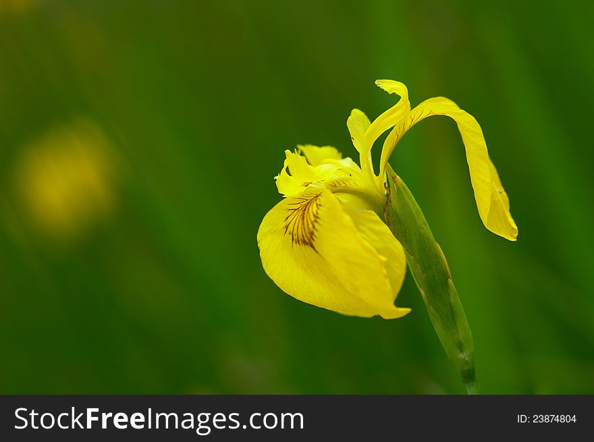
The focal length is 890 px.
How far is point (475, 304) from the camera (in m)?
0.386
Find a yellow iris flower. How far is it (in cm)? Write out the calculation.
Pixel: (352, 217)
Endpoints: (275, 282), (476, 120)
Size in pixels = sqrt((476 - 275)^2 + (282 - 120)^2) = 258 px
Real size ≈ 7.4 cm
Depth = focal length * real size / size in pixels = 890 * 7.4 / 258 = 25.5 cm
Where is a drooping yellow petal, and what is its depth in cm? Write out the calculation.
Pixel: (328, 256)
Endpoints: (268, 212), (405, 313)
Size in pixels = sqrt((405 - 268)^2 + (313 - 212)^2) = 170 px
Real size ≈ 4.8 cm
Depth = focal length * real size / size in pixels = 890 * 4.8 / 170 = 25.1 cm
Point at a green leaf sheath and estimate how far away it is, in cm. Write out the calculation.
Pixel: (430, 278)
Endpoints: (388, 171), (477, 391)
Size in pixels = sqrt((477 - 388)^2 + (391 - 171)^2) = 237 px
Real size ≈ 6.8 cm
Depth = focal length * real size / size in pixels = 890 * 6.8 / 237 = 25.5 cm
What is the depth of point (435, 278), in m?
0.253
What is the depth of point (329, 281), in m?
0.251
